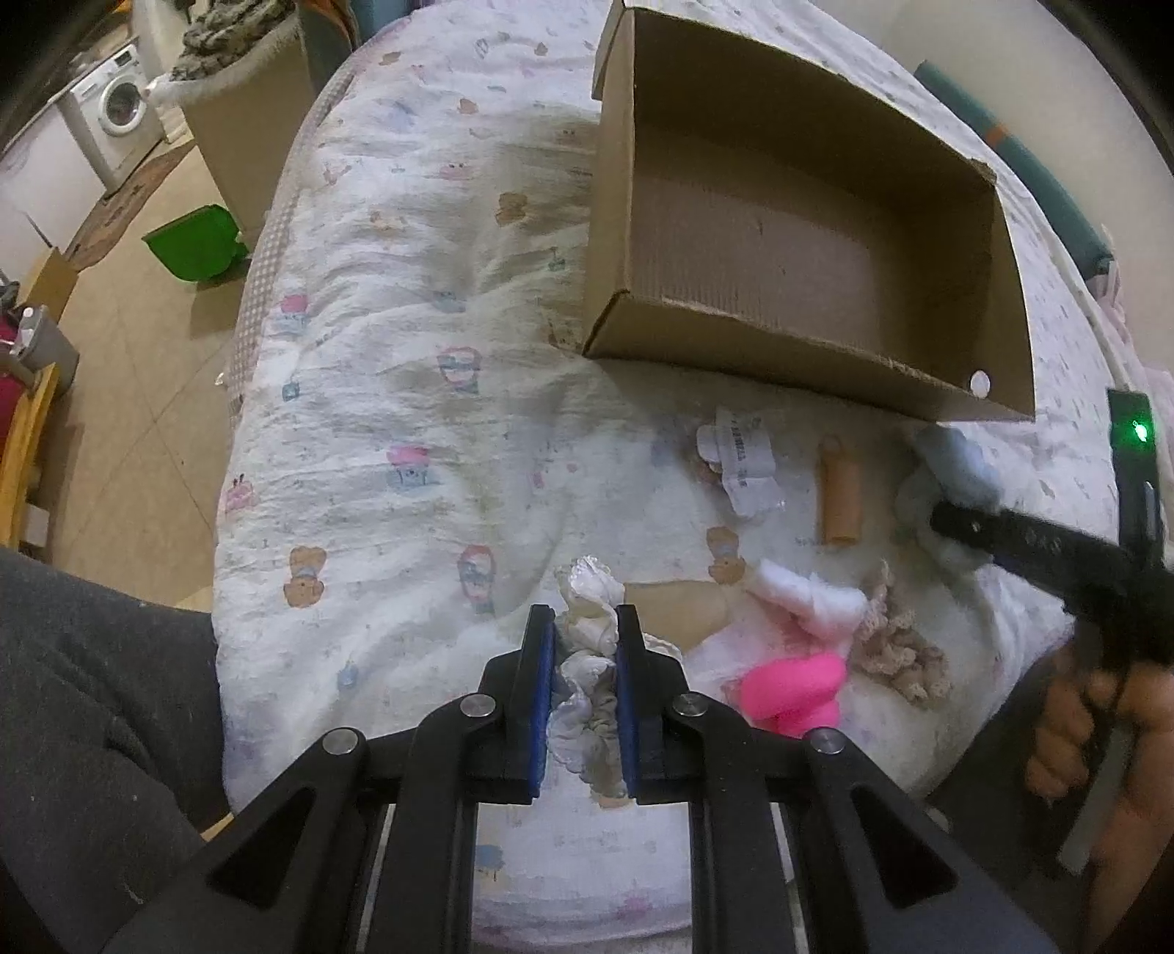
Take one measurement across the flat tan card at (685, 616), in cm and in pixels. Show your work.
True size ≈ 3.1 cm
Opposite edges: (685, 580), (685, 652)
Size in pixels = 652 - 580 = 72 px
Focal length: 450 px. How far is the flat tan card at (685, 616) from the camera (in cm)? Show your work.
Distance = focal length · true size / size in pixels = 450 · 3.1 / 72 = 19.4 cm
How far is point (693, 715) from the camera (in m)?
0.07
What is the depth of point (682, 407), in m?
0.21
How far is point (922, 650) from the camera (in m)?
0.17
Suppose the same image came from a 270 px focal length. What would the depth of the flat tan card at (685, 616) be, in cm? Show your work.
Distance = focal length · true size / size in pixels = 270 · 3.1 / 72 = 11.6 cm
